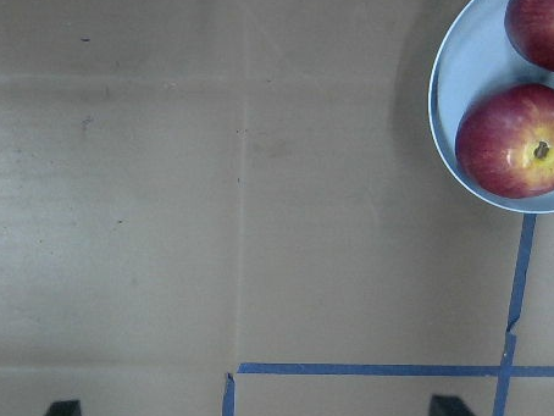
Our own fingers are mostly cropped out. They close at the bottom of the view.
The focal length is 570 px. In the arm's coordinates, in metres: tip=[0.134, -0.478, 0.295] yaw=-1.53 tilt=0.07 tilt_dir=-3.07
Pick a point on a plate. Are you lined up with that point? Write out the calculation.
Plate: at (477, 64)
Going straight down, the gripper lands at: (226, 217)
Offset right in the picture ~ 0.187 m
Offset up in the picture ~ 0.114 m
Picture right, in the arm's axes = (cos(yaw), sin(yaw)) = (cos(-1.53), sin(-1.53)) = (0.041, -0.999)
Picture up, in the arm's axes = (-sin(yaw), cos(yaw)) = (0.999, 0.041)
Move = offset right * picture right + offset up * picture up = 0.187 * (0.041, -0.999) + 0.114 * (0.999, 0.041) = (0.122, -0.182) m
Goal = tip + move = (0.134, -0.478) + (0.122, -0.182) = (0.256, -0.660) m
Distance to move = sqrt(0.122**2 + (-0.182)**2) = 0.219 m
Lined up (within 0.02 m)? 0.219 >= 0.02, so no
